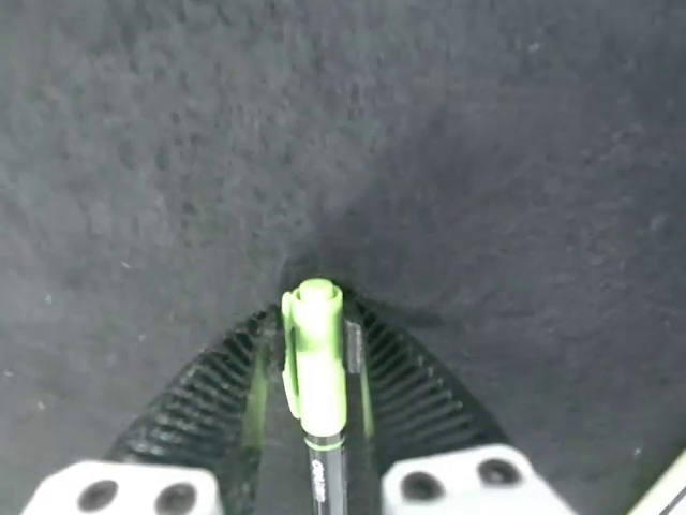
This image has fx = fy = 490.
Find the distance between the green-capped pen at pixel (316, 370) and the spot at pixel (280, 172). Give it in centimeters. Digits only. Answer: 5.1
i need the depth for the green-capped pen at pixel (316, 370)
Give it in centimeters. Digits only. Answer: 12.1
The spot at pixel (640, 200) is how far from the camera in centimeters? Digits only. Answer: 9.5
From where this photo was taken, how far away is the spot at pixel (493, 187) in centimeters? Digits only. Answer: 9.7
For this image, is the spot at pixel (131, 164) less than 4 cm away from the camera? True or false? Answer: false
